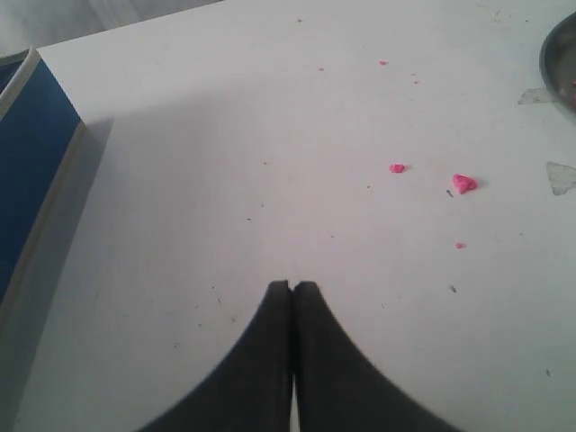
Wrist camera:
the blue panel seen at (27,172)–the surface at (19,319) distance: 133 mm
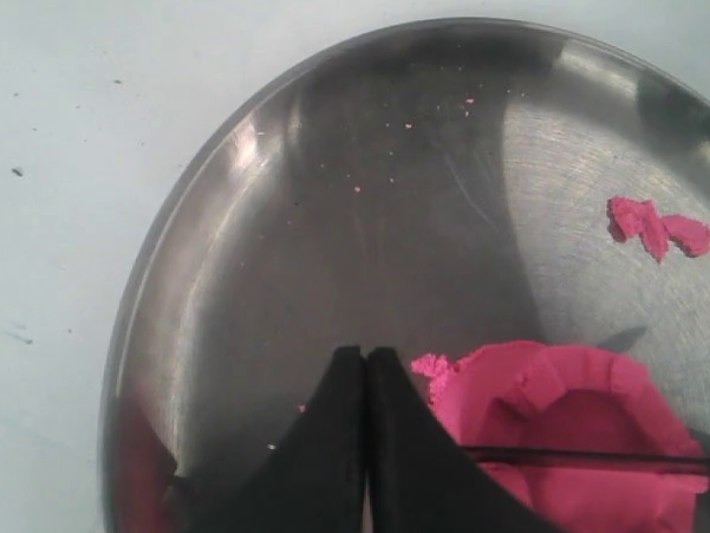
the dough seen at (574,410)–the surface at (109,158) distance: 144 mm
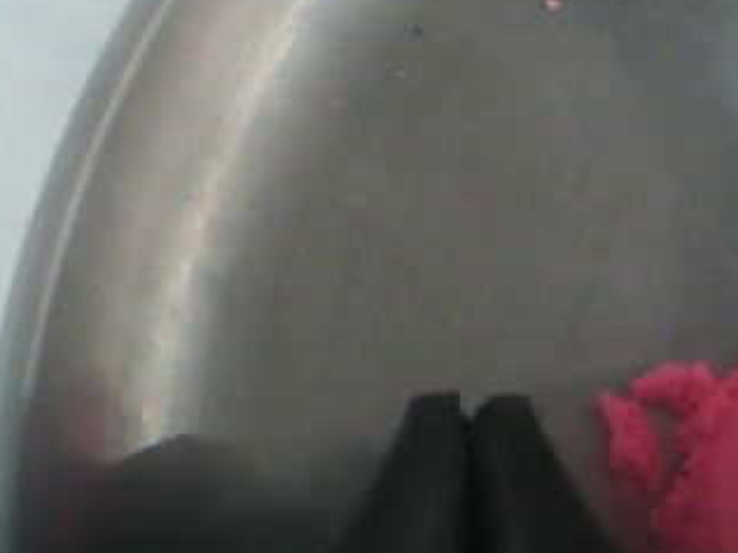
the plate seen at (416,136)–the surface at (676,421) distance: 48 mm
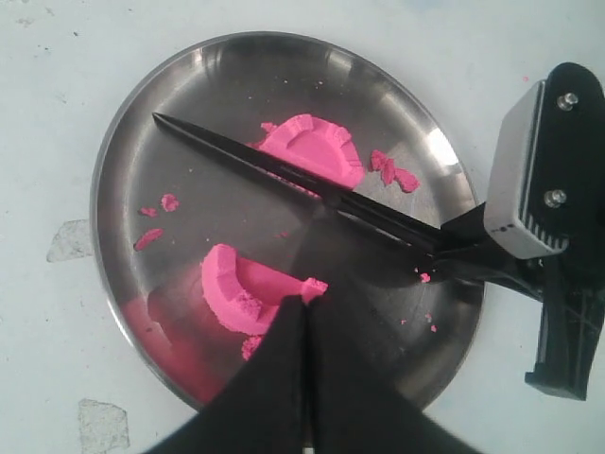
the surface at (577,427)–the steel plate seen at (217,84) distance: 337 mm
